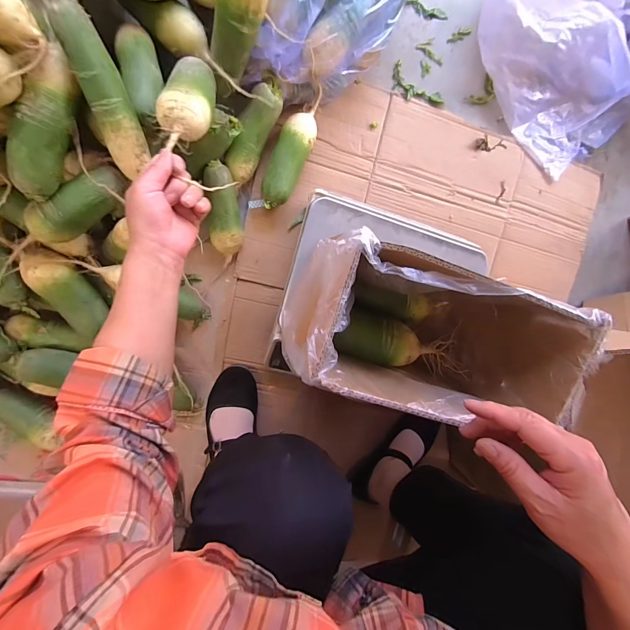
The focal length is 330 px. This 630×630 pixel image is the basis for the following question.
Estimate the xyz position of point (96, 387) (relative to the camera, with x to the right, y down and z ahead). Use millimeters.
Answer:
(-201, 67, 300)

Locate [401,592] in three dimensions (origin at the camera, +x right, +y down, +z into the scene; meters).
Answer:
(0.099, 0.319, 0.376)

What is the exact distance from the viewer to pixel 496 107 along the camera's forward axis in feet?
2.133

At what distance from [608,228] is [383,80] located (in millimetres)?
649

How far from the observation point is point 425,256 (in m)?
0.282

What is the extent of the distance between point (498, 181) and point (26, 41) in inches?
29.53

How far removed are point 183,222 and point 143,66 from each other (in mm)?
236

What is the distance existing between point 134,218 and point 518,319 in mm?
473

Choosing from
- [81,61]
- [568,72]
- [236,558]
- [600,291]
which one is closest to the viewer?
[236,558]

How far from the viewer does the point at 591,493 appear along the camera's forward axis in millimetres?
227

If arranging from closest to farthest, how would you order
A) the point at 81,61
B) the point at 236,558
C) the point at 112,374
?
the point at 236,558 → the point at 112,374 → the point at 81,61

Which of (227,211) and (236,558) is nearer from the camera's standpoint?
(236,558)

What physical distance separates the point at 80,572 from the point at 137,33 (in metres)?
0.597

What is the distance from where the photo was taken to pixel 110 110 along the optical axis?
0.385 metres

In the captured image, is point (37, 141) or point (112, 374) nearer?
point (112, 374)

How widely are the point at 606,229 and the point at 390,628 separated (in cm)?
95.8

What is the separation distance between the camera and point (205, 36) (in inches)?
18.50

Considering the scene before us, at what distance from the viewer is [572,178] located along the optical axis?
27.37 inches

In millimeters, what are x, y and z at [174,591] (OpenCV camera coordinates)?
(-81, 159, 188)

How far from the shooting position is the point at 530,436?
0.813 ft

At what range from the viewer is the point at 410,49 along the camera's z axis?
61.5 centimetres

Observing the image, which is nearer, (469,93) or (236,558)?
(236,558)

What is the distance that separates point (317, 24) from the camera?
1.566 ft
